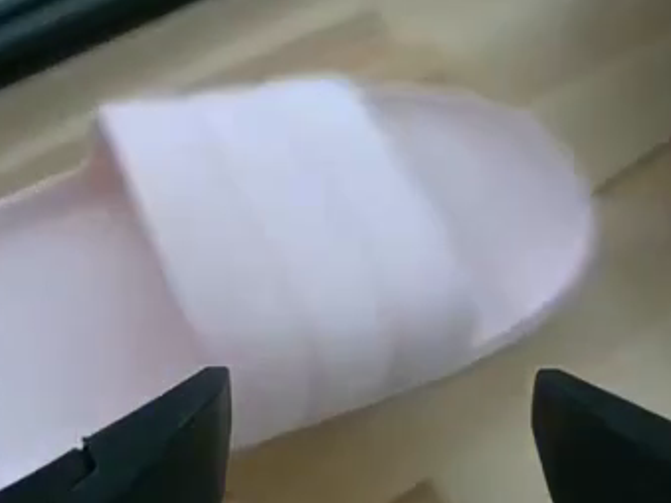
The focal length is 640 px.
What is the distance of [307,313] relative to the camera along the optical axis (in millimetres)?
187

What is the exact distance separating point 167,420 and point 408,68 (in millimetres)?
240

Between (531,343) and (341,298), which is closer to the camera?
(341,298)

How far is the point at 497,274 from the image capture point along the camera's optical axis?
0.244 metres

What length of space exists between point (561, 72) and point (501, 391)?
0.151 metres

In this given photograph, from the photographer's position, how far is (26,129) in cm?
26.5

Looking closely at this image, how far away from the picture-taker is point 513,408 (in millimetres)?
236

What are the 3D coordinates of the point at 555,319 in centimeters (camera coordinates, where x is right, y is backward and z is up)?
(8.6, -25.0, -2.7)

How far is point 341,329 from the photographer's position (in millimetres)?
189

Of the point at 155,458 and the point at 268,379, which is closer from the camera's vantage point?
the point at 155,458

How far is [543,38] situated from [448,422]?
185 mm

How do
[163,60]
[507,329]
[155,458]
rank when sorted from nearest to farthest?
[155,458] → [507,329] → [163,60]

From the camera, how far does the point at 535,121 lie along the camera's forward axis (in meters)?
0.283

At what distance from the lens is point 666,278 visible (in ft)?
0.853

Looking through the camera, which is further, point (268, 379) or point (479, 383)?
point (479, 383)

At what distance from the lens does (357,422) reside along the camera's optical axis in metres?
0.230

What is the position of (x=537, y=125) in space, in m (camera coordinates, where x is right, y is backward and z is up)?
(0.087, -0.280, 0.054)

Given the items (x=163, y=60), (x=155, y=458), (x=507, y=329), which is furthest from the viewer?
(x=163, y=60)

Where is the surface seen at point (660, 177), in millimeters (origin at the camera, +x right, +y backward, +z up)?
(140, -279, 32)

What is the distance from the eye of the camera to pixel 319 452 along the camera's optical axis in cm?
22.5

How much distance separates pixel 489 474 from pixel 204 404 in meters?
0.167

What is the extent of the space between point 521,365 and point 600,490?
162 millimetres
